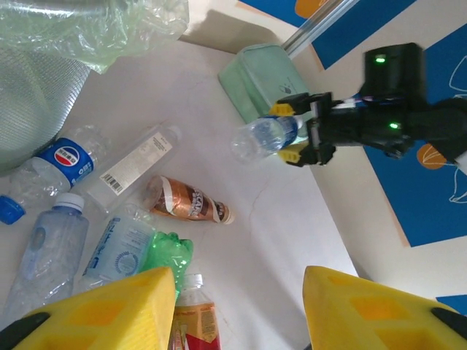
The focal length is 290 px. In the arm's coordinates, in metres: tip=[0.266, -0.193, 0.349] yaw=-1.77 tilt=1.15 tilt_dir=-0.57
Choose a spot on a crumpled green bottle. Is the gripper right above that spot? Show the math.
Crumpled green bottle: at (164, 256)
Where the gripper would land: (51, 334)
Offset right in the image ≈ 0.097 m
Offset up in the image ≈ 0.092 m
Image right, in the arm's axes = (cos(yaw), sin(yaw)) = (cos(-1.77), sin(-1.77)) = (-0.198, -0.980)
Image up, in the arm's axes = (-sin(yaw), cos(yaw)) = (0.980, -0.198)
Move = offset right × image right + offset up × image up = 0.097 × (-0.198, -0.980) + 0.092 × (0.980, -0.198) = (0.071, -0.113) m
New position = tip + move = (0.266, -0.193) + (0.071, -0.113) = (0.337, -0.306) m
Length of the move = √(0.071² + (-0.113)²) = 0.133 m
Lined up (within 0.02 m)? 0.133 ≥ 0.02, so no
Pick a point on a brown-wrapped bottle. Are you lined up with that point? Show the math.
Brown-wrapped bottle: at (190, 204)
Where the gripper would land: (51, 334)
Offset right in the image ≈ 0.126 m
Offset up in the image ≈ 0.173 m
Image right, in the arm's axes = (cos(yaw), sin(yaw)) = (cos(-1.77), sin(-1.77)) = (-0.198, -0.980)
Image up, in the arm's axes = (-sin(yaw), cos(yaw)) = (0.980, -0.198)
Move = offset right × image right + offset up × image up = 0.126 × (-0.198, -0.980) + 0.173 × (0.980, -0.198) = (0.145, -0.158) m
New position = tip + move = (0.266, -0.193) + (0.145, -0.158) = (0.411, -0.351) m
Length of the move = √(0.145² + (-0.158)²) = 0.214 m
Lined up (within 0.02 m)? 0.214 ≥ 0.02, so no
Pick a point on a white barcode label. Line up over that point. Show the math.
White barcode label: at (139, 156)
Where the gripper would land: (51, 334)
Offset right in the image ≈ 0.035 m
Offset up in the image ≈ 0.221 m
Image right, in the arm's axes = (cos(yaw), sin(yaw)) = (cos(-1.77), sin(-1.77)) = (-0.198, -0.980)
Image up, in the arm's axes = (-sin(yaw), cos(yaw)) = (0.980, -0.198)
Move = offset right × image right + offset up × image up = 0.035 × (-0.198, -0.980) + 0.221 × (0.980, -0.198) = (0.210, -0.078) m
New position = tip + move = (0.266, -0.193) + (0.210, -0.078) = (0.476, -0.271) m
Length of the move = √(0.210² + (-0.078)²) = 0.224 m
Lined up to begin with (within 0.02 m)? 0.224 ≥ 0.02, so no
